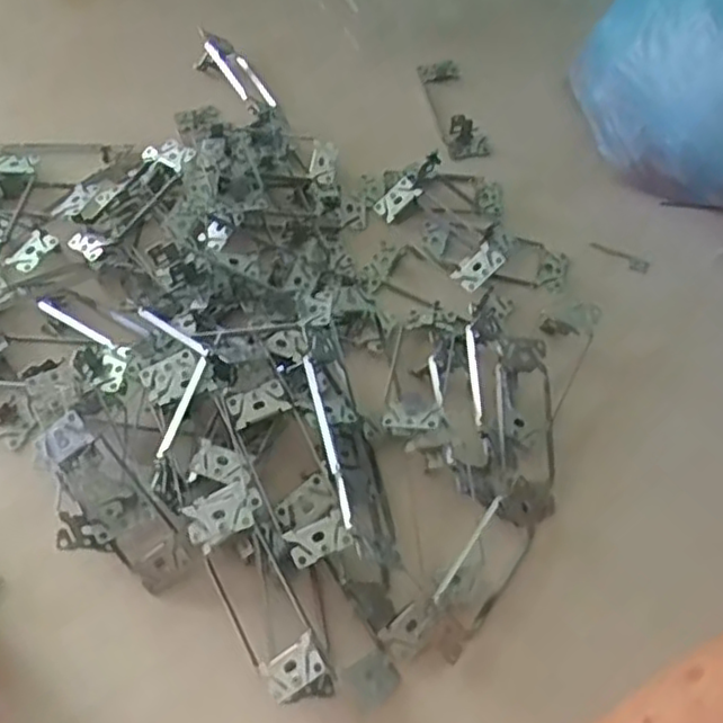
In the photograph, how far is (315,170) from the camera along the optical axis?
0.543 m

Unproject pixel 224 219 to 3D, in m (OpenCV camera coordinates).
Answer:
(-0.092, -0.096, 0.503)

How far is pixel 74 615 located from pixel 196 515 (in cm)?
9.3

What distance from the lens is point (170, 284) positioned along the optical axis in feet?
1.624

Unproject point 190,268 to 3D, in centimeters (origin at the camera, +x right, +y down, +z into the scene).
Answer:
(-11.3, -6.1, 49.3)

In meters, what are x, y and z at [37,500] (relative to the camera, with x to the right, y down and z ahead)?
(-0.190, 0.081, 0.437)

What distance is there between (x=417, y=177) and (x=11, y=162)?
0.287m

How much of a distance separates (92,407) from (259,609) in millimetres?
158

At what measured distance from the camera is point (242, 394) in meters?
0.432

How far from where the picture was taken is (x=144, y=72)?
60.7cm

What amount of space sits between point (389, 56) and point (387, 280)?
0.227 metres

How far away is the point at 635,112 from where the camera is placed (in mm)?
537

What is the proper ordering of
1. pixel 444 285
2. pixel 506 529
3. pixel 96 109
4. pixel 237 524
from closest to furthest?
pixel 237 524
pixel 506 529
pixel 444 285
pixel 96 109

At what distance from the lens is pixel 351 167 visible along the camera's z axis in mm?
571

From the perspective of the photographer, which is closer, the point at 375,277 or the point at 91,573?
the point at 91,573

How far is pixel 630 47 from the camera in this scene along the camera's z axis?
54.1 cm

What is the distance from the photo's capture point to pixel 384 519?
16.89 inches

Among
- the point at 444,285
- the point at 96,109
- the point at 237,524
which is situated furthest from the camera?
the point at 96,109

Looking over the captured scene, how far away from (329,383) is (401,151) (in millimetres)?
212

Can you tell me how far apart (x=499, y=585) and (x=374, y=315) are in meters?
0.184

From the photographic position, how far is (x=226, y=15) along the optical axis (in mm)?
626

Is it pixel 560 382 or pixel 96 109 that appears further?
pixel 96 109

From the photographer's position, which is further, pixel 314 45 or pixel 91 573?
pixel 314 45
